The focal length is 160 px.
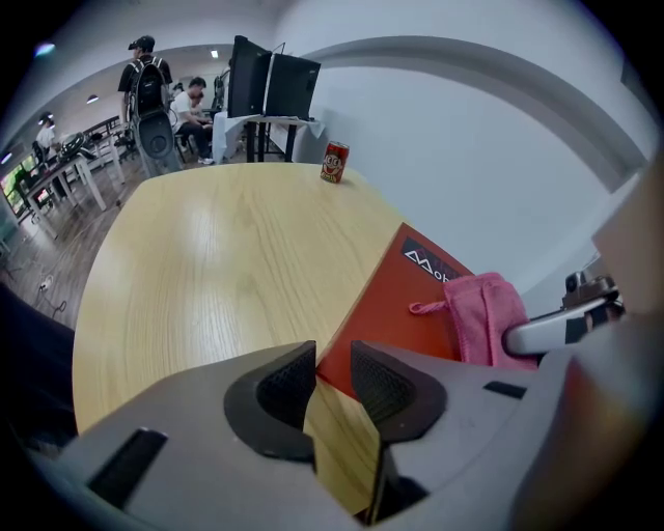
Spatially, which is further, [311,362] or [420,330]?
[420,330]

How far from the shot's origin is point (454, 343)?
13.2 cm

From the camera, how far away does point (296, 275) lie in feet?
0.57

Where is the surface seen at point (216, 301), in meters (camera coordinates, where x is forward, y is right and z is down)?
(0.130, -0.112, 0.036)

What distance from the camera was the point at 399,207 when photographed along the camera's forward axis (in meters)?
0.92

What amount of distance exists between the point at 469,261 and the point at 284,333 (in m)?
0.90

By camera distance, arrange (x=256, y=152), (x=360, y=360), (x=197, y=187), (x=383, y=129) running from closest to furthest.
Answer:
1. (x=360, y=360)
2. (x=197, y=187)
3. (x=383, y=129)
4. (x=256, y=152)

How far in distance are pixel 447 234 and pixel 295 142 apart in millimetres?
2213

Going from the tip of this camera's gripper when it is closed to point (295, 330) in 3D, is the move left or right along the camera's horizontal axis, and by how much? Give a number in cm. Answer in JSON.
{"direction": "left", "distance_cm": 4.2}

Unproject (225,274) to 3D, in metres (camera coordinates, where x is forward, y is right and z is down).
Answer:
(0.150, -0.114, 0.011)

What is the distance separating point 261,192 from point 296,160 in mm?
2154

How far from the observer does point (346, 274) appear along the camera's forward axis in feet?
0.63

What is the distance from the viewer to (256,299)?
144mm

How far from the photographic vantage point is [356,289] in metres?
0.18

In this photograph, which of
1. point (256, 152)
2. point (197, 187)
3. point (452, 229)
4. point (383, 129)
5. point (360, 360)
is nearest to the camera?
point (360, 360)

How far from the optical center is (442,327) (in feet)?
0.47

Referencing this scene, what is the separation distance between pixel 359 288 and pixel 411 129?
104.4 centimetres

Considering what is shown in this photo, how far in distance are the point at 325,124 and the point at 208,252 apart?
1768 mm

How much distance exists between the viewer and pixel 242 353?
0.11 meters

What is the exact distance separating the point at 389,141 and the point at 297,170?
862 millimetres

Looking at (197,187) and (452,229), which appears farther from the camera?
(452,229)

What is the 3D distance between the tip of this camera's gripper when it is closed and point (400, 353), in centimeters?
4.3

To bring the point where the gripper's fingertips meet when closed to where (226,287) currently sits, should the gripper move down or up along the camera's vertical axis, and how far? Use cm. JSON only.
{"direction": "up", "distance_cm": 3.0}

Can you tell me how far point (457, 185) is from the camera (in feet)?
1.97

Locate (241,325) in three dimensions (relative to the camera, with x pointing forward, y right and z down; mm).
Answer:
(125, -82, 55)

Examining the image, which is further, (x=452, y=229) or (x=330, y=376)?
(x=452, y=229)

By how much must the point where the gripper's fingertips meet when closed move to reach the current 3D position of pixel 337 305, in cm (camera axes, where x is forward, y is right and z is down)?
(5.2, -0.2, -1.0)
